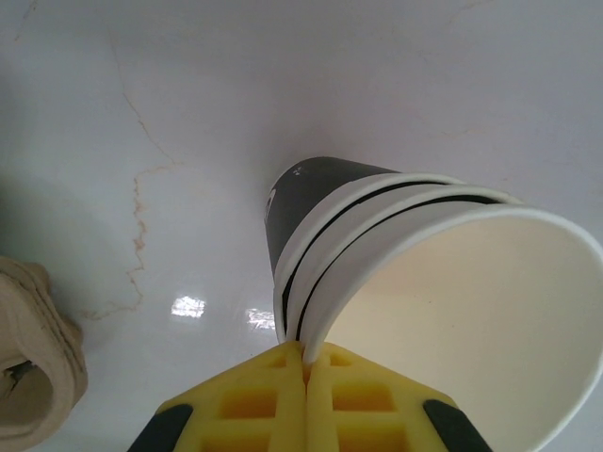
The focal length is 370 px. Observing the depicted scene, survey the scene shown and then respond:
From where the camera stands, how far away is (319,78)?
218mm

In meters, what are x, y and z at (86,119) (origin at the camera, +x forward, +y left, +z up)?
(0.212, 0.125, 0.061)

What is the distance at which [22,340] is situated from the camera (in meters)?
0.177

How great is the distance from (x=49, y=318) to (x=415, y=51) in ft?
0.813

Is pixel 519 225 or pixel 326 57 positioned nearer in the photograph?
pixel 519 225

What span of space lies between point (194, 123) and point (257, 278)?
103 mm

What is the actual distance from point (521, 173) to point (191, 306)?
0.765 feet

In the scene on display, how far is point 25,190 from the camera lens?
217 millimetres

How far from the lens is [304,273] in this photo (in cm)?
9.8

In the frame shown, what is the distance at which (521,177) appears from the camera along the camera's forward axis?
0.243 m

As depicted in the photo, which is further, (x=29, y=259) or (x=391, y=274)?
(x=29, y=259)

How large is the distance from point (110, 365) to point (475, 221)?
0.832ft

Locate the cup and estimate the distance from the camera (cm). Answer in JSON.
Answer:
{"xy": [452, 282], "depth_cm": 12.8}

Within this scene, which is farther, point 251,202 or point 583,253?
point 251,202

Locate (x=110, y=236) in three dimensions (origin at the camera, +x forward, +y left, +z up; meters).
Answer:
(0.227, 0.118, -0.007)

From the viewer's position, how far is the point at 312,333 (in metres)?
0.078

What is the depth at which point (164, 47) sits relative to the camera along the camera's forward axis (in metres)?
0.208

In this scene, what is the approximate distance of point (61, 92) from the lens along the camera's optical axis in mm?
208
